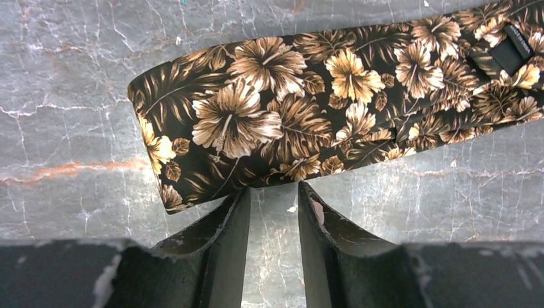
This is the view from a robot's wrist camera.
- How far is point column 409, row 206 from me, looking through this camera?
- 17.3 cm
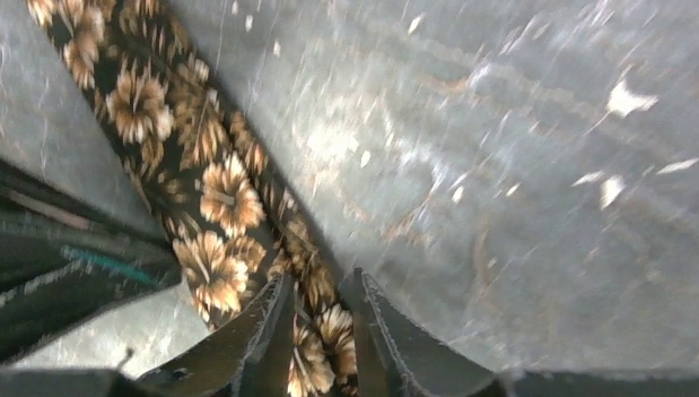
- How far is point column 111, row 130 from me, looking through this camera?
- 17.1 cm
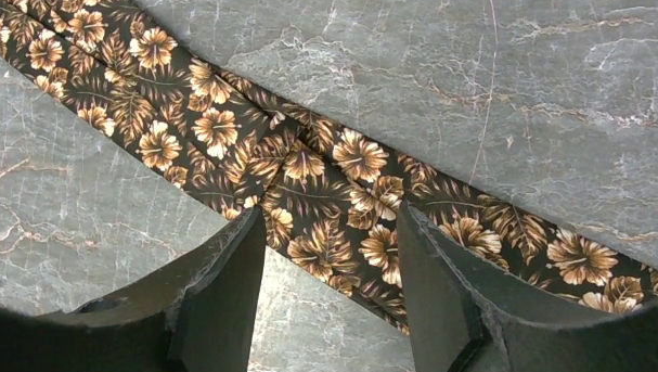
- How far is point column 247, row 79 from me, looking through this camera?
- 23.3 cm
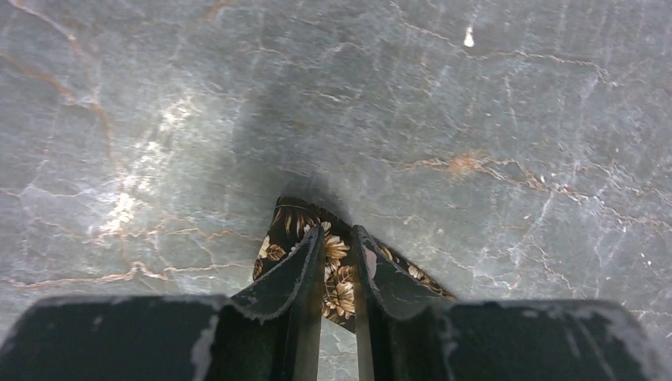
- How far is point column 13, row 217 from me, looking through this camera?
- 12.2 cm
